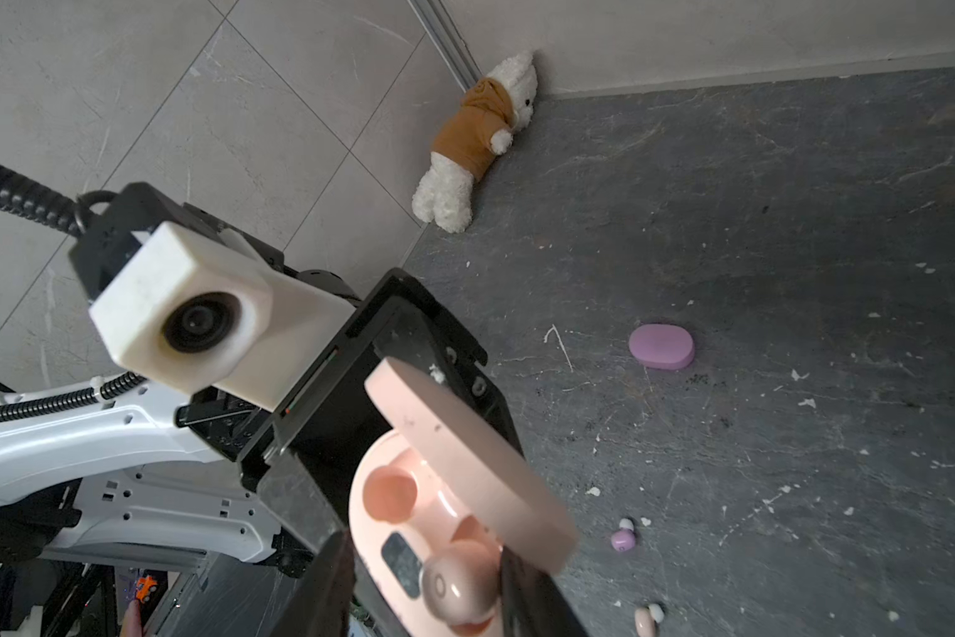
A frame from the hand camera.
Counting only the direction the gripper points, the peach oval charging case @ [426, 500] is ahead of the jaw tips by 16 millimetres.
